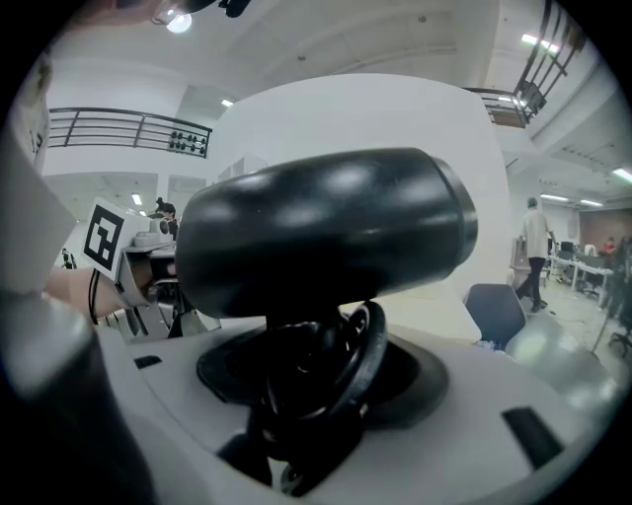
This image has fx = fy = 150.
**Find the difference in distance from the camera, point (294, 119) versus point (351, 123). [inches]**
Roughly 10.6 inches

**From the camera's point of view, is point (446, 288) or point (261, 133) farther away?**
Point (261, 133)

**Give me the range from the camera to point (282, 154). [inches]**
Roughly 48.1 inches

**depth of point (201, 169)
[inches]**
Roughly 92.2 inches

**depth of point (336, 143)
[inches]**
Roughly 36.2 inches

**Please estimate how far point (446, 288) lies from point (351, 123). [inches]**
Roughly 47.0 inches

